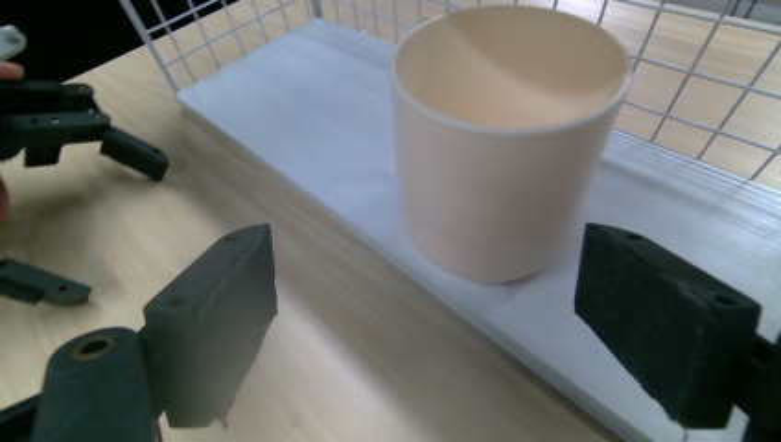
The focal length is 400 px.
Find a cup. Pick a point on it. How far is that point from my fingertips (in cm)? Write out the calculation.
Where the fingertips would meet: at (421, 243), depth ≈ 11.2 cm
Cup: at (509, 148), depth ≈ 12.2 cm
Ahead = object depth − fingertip depth = 12.2 − 11.2 = 1.0 cm
Right of the fingertips ≈ 2.8 cm
Down from the fingertips ≈ -2.9 cm
Distance = √(ahead² + right² + down²) = √(1.0² + 2.8² + (-2.9)²) = 4.2 cm
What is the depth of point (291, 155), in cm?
26.0
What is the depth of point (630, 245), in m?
0.083
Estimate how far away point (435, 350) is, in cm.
18.4
